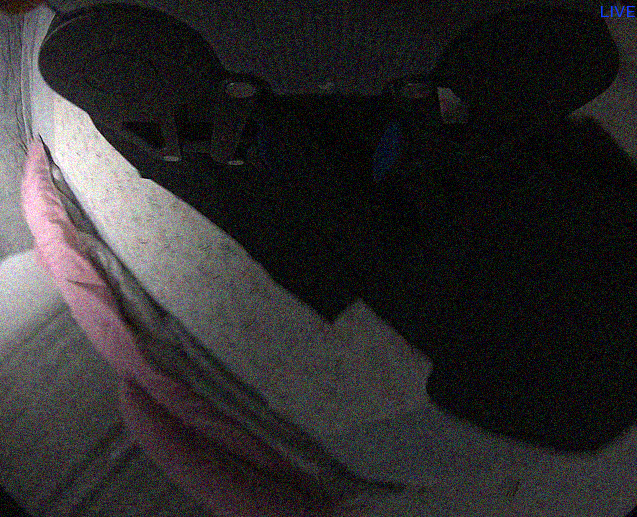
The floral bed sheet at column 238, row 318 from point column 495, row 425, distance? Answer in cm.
38.7
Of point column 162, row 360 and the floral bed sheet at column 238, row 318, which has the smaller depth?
floral bed sheet at column 238, row 318
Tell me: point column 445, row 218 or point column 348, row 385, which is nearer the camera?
point column 445, row 218
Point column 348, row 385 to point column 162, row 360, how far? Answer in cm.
46.5
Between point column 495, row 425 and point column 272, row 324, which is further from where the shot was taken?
point column 272, row 324
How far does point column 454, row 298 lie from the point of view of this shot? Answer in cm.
22.8
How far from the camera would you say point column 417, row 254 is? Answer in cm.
23.0
